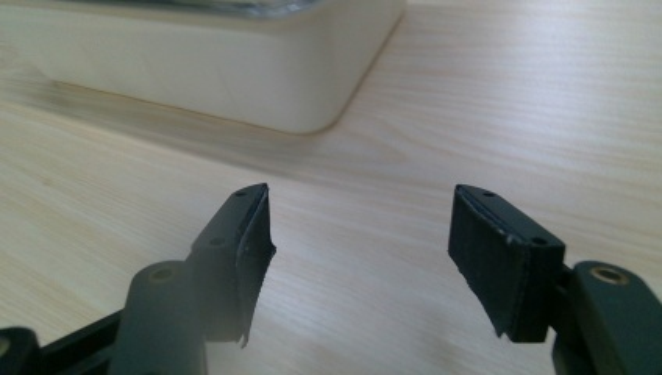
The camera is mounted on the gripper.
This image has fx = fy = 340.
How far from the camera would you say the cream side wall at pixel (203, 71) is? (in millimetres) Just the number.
188

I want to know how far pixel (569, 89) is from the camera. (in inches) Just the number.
8.1

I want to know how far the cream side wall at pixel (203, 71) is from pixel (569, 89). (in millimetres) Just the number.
217

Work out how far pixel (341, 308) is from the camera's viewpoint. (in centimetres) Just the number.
14.2

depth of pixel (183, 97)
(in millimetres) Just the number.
219

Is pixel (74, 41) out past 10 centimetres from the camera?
yes

